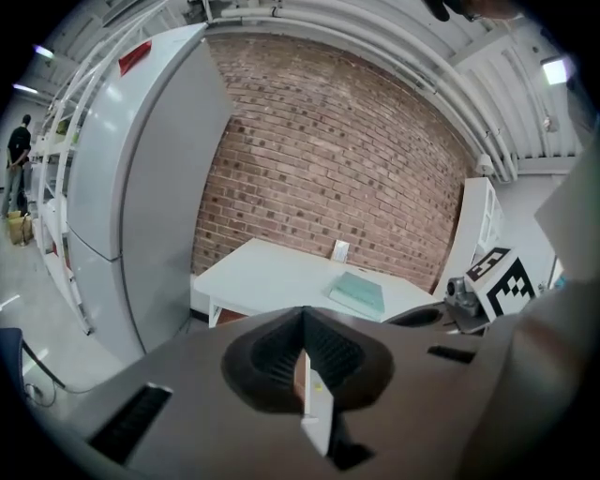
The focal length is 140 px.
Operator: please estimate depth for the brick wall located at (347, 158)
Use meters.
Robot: 0.812 meters
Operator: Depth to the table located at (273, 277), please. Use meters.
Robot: 0.441 meters
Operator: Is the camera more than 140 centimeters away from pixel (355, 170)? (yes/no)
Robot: no
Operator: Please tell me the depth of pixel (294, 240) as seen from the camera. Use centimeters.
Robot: 87.3 centimeters
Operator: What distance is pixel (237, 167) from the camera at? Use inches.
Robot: 29.6 inches
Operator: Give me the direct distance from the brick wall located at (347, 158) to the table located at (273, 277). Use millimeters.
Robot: 832 millimeters
